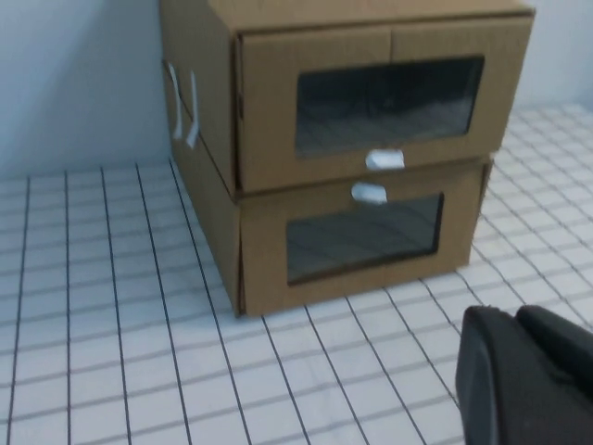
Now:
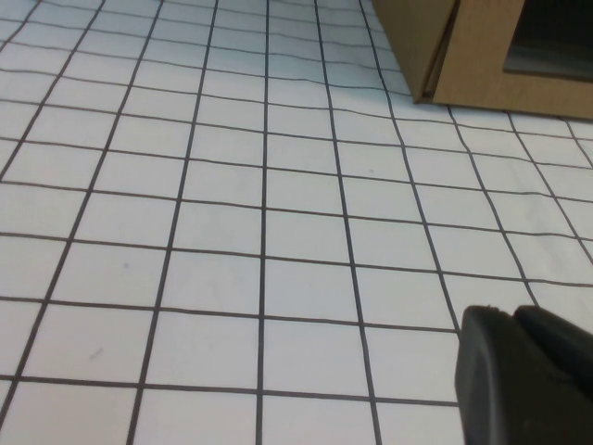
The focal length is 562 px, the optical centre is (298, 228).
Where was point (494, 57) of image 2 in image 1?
[280, 282]
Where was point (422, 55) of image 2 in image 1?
[231, 286]
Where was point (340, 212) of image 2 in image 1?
out of view
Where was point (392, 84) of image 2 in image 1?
[218, 300]
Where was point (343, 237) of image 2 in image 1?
out of view
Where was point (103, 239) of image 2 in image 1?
out of view
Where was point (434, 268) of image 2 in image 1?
out of view
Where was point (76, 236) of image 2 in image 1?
out of view
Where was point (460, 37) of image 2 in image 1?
[250, 280]
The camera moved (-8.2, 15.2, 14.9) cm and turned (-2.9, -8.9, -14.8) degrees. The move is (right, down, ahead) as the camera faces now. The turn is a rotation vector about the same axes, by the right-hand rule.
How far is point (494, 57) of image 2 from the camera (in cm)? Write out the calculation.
Match in image 1: (280, 282)
Lens distortion: small
Without the rotation = (280, 282) rotated by (2.9, 8.9, 14.8) degrees = (357, 259)
Parallax in y = 259 − 57 = 202 px
Pixels from centre = 259 − 228 = 31 px
Depth = (focal length × move down − pixels from centre × move ahead) / parallax = (562 × 15.2 − 31 × 14.9) / 202 = (8542.4 − 461.9) / 202 = 8080.5 / 202 = 40.0 cm
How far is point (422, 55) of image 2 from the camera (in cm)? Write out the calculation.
Match in image 1: (231, 286)
Lens distortion: small
Without the rotation = (231, 286) rotated by (2.9, 8.9, 14.8) degrees = (309, 250)
Parallax in y = 250 − 55 = 195 px
Pixels from centre = 250 − 228 = 22 px
Depth = (focal length × move down − pixels from centre × move ahead) / parallax = (562 × 15.2 − 22 × 14.9) / 195 = (8542.4 − 327.8) / 195 = 8214.6 / 195 = 42.1 cm
